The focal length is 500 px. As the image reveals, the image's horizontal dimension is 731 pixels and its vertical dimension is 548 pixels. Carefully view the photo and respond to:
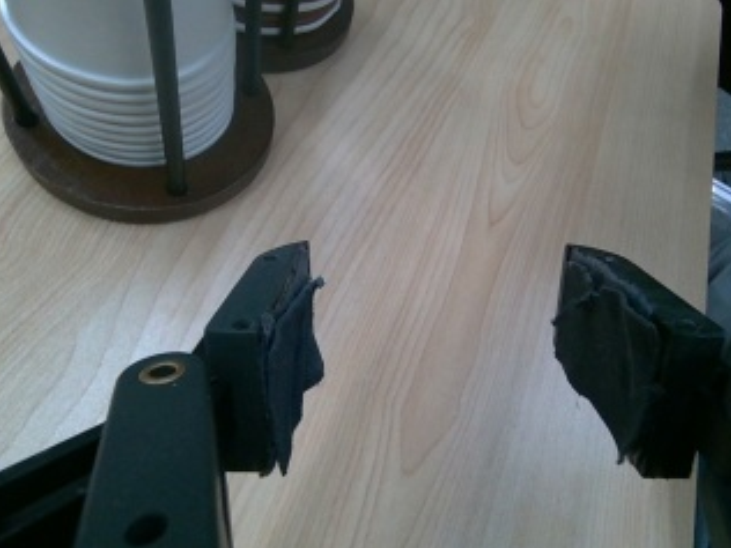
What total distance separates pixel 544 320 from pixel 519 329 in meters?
0.015

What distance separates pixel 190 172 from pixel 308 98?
0.081m

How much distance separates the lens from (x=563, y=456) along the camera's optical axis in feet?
0.673

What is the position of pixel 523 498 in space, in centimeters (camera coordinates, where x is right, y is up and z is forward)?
(6.2, -8.8, 19.3)

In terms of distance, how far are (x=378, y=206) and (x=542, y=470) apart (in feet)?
0.443

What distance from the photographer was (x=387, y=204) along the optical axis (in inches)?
9.46

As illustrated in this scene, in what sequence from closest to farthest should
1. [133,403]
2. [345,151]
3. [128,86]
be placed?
[133,403] → [128,86] → [345,151]

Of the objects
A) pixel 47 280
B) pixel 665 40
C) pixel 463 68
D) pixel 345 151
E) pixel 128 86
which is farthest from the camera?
pixel 665 40

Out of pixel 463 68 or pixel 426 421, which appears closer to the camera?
pixel 426 421

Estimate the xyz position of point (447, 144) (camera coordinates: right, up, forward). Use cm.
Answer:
(4.4, 6.9, 26.7)

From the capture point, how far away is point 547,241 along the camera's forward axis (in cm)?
25.4

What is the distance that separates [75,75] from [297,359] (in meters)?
0.133

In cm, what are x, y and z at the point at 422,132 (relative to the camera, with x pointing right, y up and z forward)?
(3.0, 7.5, 26.6)

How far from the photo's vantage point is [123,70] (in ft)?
0.534

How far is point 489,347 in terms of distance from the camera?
0.719ft

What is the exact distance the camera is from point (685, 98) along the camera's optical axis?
0.344 m

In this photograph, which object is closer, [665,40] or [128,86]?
[128,86]

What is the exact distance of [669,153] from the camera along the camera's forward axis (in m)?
0.311

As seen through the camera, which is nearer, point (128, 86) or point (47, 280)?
point (128, 86)

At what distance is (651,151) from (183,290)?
0.286 metres

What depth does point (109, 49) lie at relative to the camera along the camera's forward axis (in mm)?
156

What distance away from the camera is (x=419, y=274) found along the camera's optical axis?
0.227 meters

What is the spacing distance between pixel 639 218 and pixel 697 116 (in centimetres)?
12.2
